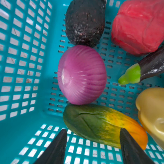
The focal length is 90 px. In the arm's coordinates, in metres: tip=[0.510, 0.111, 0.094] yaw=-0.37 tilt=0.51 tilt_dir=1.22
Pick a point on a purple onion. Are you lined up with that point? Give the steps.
Purple onion: pixel (82, 75)
Spot straight below the gripper: (93, 124)
Offset right in the picture ≈ -0.012 m
Offset up in the picture ≈ 0.058 m
Picture right, in the arm's axes = (cos(yaw), sin(yaw)) = (cos(-0.37), sin(-0.37)) = (0.932, -0.362)
Picture up, in the arm's axes = (-sin(yaw), cos(yaw)) = (0.362, 0.932)
Move = offset right × picture right + offset up × picture up = -0.012 × (0.932, -0.362) + 0.058 × (0.362, 0.932) = (0.010, 0.058) m
New position = tip + move = (0.510, 0.111) + (0.010, 0.058) = (0.520, 0.169) m
Length of the move = √(0.010² + 0.058²) = 0.059 m
Lined up (within 0.02 m)? 0.059 ≥ 0.02, so no
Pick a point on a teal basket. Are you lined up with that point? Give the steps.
Teal basket: pixel (0, 56)
Spot straight below the gripper: (93, 124)
Offset right in the picture ≈ -0.098 m
Offset up in the picture ≈ 0.075 m
Picture right, in the arm's axes = (cos(yaw), sin(yaw)) = (cos(-0.37), sin(-0.37)) = (0.932, -0.362)
Picture up, in the arm's axes = (-sin(yaw), cos(yaw)) = (0.362, 0.932)
Move = offset right × picture right + offset up × picture up = -0.098 × (0.932, -0.362) + 0.075 × (0.362, 0.932) = (-0.064, 0.105) m
New position = tip + move = (0.510, 0.111) + (-0.064, 0.105) = (0.446, 0.216) m
Length of the move = √((-0.064)² + 0.105²) = 0.123 m
Lined up (within 0.02 m)? 0.123 ≥ 0.02, so no
